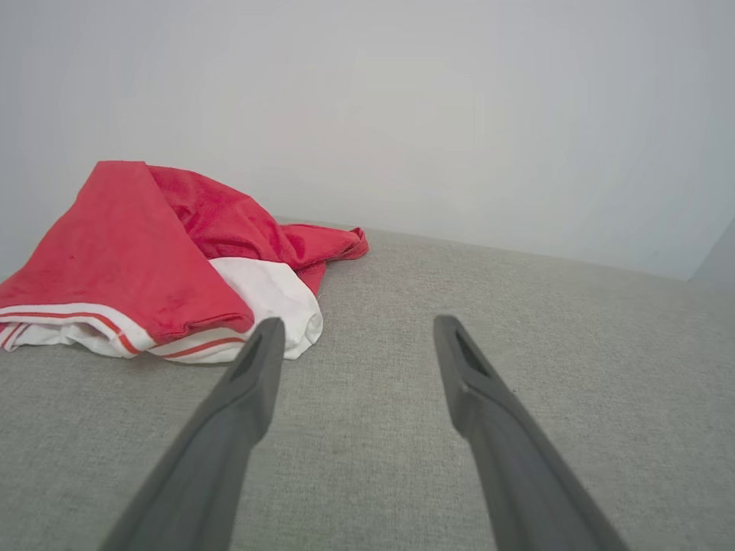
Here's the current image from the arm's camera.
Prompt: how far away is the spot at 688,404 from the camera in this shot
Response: ~254 millimeters

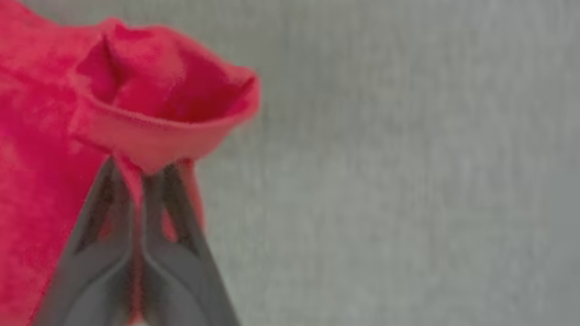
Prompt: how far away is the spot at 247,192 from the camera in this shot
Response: ~196 millimeters

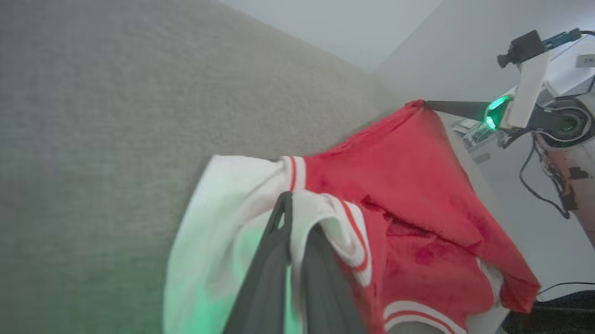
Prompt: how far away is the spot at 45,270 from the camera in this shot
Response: ~89 millimeters

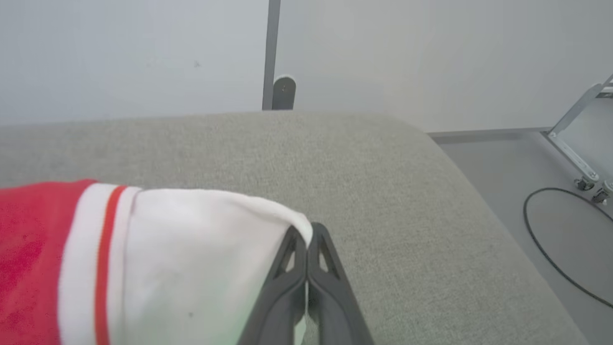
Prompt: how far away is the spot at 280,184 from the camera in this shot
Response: ~276 millimeters

